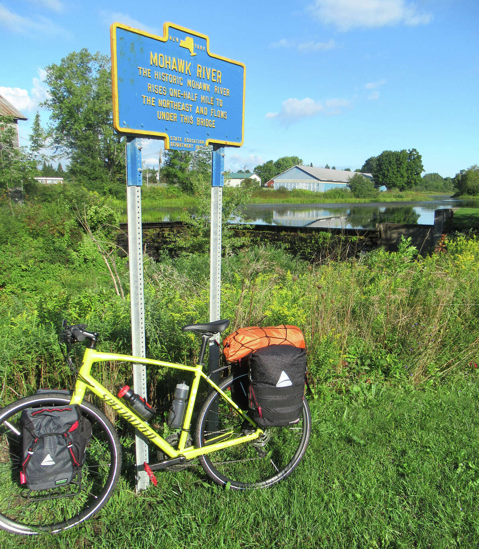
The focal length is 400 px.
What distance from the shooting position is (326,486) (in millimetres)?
2641

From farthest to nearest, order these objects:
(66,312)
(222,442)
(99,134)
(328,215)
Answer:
(99,134)
(328,215)
(66,312)
(222,442)

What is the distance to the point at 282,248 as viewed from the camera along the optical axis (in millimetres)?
14023

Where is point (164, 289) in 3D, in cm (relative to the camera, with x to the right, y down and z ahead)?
(-89, 18, 473)

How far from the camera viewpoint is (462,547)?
7.16ft

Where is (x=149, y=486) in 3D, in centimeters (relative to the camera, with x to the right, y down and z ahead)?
(-59, 139, 262)

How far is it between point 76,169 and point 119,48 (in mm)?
45858

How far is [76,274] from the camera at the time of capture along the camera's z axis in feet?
41.9

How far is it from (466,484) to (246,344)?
1745 mm

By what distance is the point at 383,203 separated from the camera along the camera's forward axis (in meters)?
56.9

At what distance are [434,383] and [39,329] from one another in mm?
3843

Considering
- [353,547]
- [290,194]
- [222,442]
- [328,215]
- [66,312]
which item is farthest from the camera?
[290,194]

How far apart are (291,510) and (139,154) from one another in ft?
7.66

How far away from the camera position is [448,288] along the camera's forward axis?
4.70m

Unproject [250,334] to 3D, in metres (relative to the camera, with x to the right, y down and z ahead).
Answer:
(0.07, 0.41, 2.74)

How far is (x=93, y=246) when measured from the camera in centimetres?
1418

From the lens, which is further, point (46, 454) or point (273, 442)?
point (273, 442)

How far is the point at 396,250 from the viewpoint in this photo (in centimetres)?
1292

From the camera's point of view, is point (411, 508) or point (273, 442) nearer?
point (411, 508)

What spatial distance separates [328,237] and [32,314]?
11357 mm

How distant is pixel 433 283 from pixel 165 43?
404cm

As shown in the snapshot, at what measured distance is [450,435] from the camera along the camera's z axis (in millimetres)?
3219

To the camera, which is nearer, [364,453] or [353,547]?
[353,547]
